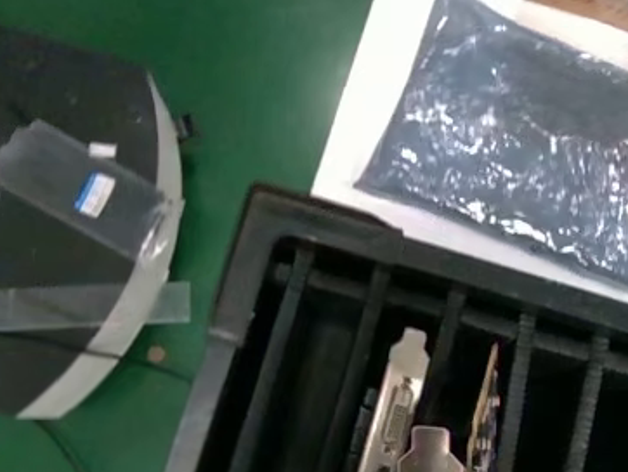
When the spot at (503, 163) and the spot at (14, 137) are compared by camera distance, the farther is the spot at (14, 137).
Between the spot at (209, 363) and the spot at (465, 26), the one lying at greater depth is the spot at (465, 26).
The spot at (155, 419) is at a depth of one thousand one hundred thirty-seven millimetres.
